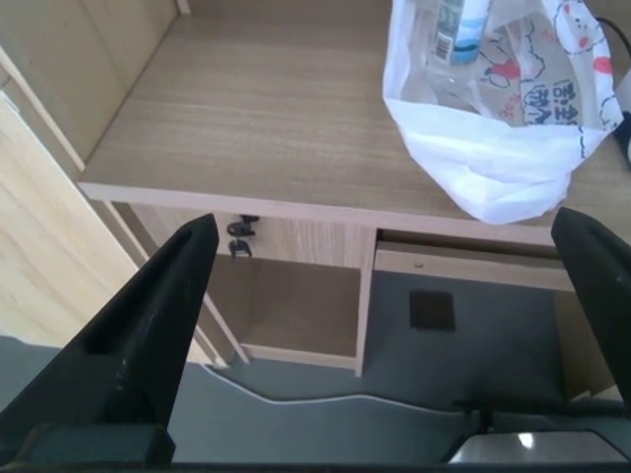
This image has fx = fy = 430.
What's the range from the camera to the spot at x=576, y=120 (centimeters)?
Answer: Roughly 45.7 cm from the viewpoint.
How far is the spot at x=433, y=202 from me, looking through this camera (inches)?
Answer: I'd say 17.0 in.
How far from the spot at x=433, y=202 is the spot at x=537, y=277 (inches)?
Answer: Around 7.9 in.
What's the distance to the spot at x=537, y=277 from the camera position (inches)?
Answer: About 20.6 in from the camera.
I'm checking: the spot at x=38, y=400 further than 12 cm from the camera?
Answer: nope
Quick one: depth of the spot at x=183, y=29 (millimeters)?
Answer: Estimated at 618 mm.
